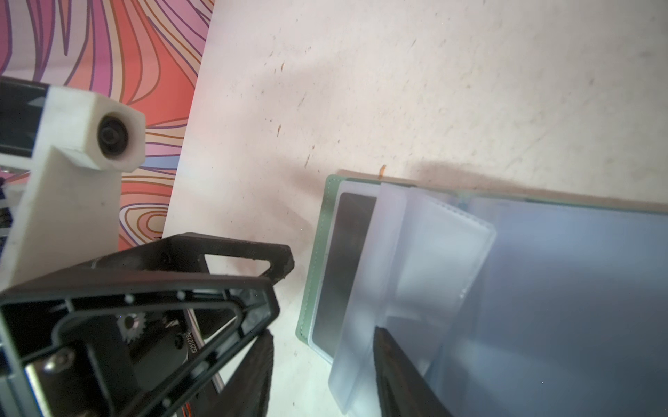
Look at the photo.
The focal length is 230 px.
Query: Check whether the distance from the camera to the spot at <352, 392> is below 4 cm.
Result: no
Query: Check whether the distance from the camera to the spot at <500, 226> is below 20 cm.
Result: yes
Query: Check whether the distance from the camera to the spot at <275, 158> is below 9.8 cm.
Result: no
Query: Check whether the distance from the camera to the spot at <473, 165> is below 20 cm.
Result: yes
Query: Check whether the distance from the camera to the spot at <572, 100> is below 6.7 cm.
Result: no
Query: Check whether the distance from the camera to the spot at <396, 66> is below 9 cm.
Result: no
